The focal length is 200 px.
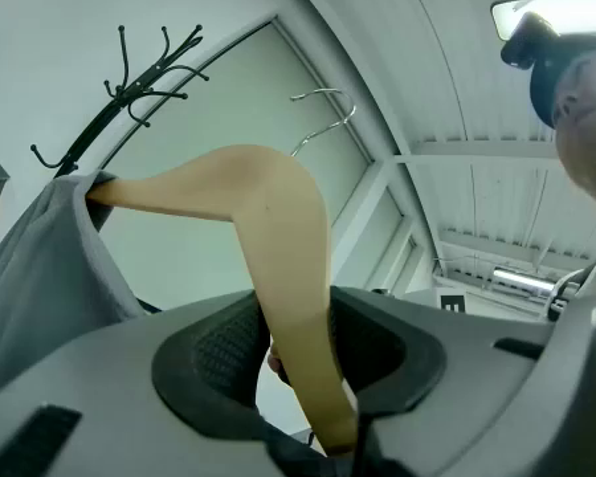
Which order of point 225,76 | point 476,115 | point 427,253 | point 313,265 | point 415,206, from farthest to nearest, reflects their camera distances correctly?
point 427,253, point 415,206, point 476,115, point 225,76, point 313,265

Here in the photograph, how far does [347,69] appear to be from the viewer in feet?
3.73

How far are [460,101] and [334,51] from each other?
1.01m

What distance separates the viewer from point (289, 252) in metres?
0.09

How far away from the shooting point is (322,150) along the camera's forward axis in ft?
4.74

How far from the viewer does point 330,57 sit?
1033mm

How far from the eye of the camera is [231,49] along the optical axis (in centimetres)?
84.2

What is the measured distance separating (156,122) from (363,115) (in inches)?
57.71

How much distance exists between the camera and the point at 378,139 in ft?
5.01

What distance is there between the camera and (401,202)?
2.16m

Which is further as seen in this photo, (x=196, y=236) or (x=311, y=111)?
(x=311, y=111)

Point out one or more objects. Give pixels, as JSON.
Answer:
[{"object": "garment", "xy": [35, 285]}, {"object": "metal hook", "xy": [352, 109]}]

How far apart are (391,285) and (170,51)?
3.32m

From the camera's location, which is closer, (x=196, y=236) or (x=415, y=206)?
(x=196, y=236)

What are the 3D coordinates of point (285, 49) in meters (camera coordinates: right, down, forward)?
(-0.088, -1.314, 1.015)

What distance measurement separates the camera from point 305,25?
85.7cm

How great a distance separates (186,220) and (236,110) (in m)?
0.72

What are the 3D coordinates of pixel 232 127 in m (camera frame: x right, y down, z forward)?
(-0.396, -0.646, 1.030)
